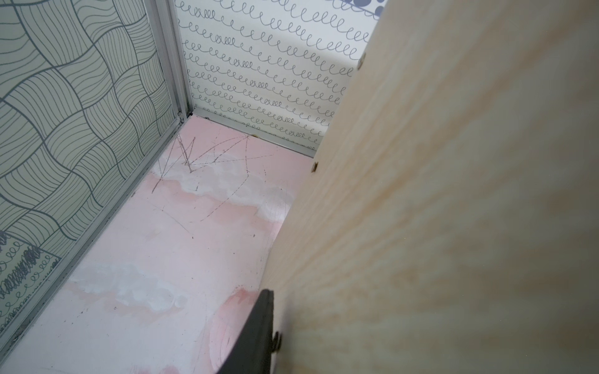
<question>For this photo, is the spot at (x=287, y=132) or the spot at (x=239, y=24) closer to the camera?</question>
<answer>Between the spot at (x=239, y=24) and the spot at (x=287, y=132), the nearer to the camera turns out to be the spot at (x=239, y=24).</answer>
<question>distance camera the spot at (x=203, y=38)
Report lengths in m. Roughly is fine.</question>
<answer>The camera's distance to the spot at (x=203, y=38) comes out to 0.37 m.</answer>
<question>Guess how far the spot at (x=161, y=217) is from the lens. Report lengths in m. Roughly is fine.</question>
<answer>The spot at (x=161, y=217) lies at roughly 0.34 m from the camera.</answer>
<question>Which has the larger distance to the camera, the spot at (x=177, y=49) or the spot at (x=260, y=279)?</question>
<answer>Comparing the spot at (x=177, y=49) with the spot at (x=260, y=279), the object at greater depth is the spot at (x=177, y=49).</answer>
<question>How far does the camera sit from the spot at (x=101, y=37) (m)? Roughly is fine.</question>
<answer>In camera coordinates, the spot at (x=101, y=37) has a depth of 0.27 m.</answer>
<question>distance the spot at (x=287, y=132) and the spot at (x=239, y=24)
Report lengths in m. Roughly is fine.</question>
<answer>The spot at (x=287, y=132) and the spot at (x=239, y=24) are 0.21 m apart.</answer>
